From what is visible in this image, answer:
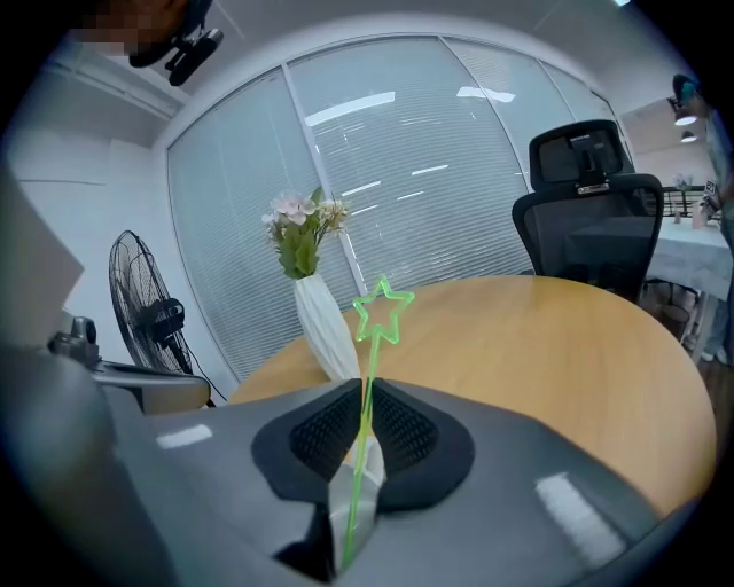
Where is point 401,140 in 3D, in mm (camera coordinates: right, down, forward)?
(175, -762, 692)

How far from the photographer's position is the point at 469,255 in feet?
2.667

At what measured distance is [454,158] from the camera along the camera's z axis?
70.2 cm

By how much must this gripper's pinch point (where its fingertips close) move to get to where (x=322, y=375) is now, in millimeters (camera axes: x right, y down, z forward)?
(-92, 132, 257)

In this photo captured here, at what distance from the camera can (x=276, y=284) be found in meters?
0.883

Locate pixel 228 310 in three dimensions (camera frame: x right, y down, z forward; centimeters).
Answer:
(-87.5, 10.7, 93.2)

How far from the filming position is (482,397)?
18.7 cm

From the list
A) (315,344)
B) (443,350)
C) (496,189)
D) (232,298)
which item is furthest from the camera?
(232,298)

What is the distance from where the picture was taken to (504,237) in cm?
78.5

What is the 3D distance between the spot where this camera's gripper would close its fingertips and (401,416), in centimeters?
4.1

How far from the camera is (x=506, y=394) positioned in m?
0.172

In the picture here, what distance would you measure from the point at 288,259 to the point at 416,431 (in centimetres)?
25.9

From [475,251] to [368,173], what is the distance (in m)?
0.665

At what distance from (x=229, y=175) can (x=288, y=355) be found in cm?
107.3

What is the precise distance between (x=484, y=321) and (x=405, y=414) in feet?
1.233

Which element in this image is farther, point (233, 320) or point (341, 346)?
point (233, 320)

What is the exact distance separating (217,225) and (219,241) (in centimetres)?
10.1

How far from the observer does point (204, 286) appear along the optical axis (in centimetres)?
90.2

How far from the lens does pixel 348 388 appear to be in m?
0.096

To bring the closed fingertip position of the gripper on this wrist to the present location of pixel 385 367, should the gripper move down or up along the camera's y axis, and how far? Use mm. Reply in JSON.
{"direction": "down", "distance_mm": 94}

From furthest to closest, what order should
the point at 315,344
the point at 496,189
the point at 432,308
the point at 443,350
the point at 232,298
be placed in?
the point at 232,298
the point at 496,189
the point at 432,308
the point at 443,350
the point at 315,344

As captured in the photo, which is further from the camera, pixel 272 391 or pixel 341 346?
pixel 272 391

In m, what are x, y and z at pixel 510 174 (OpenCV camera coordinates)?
(0.817, -0.673, 0.700)

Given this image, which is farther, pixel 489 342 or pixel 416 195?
pixel 416 195

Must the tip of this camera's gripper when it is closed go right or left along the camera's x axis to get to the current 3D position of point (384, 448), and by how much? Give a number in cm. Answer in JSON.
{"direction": "right", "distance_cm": 1.8}

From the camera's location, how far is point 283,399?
7.4cm

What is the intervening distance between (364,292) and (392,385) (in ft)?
2.547
